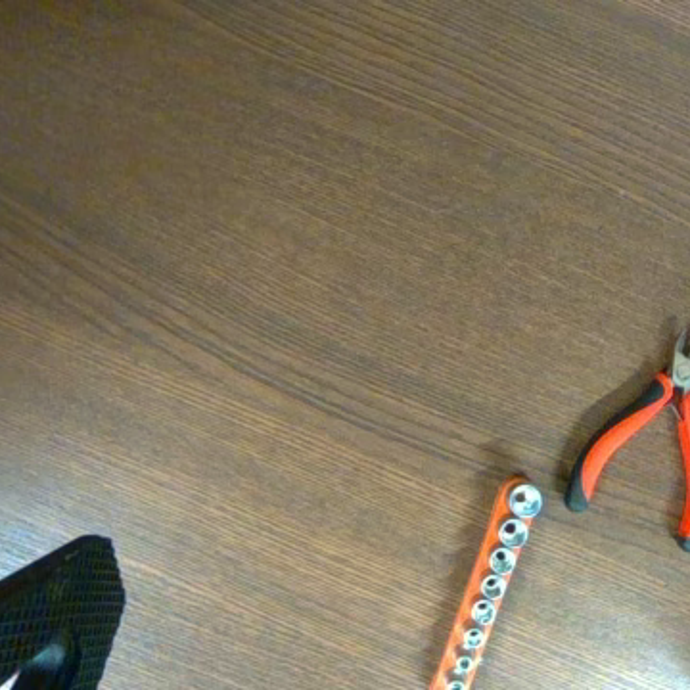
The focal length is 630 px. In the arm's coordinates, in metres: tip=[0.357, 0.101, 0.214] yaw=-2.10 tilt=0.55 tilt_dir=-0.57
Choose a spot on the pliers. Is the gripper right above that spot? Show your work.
Pliers: at (675, 382)
Going straight down, the gripper lands at: (406, 454)
Error right in the picture ≈ 0.137 m
Error up in the picture ≈ 0.037 m
Picture right, in the arm's axes = (cos(yaw), sin(yaw)) = (cos(-2.10), sin(-2.10)) = (-0.505, -0.863)
Picture up, in the arm's axes = (-sin(yaw), cos(yaw)) = (0.863, -0.505)
Move = error right * picture right + error up * picture up = 0.137 * (-0.505, -0.863) + 0.037 * (0.863, -0.505) = (-0.037, -0.137) m
Goal = tip + move = (0.357, 0.101) + (-0.037, -0.137) = (0.320, -0.036) m
Length of the move = sqrt((-0.037)^2 + (-0.137)^2) = 0.142 m
Lined up (within 0.02 m)? 0.142 >= 0.02, so no
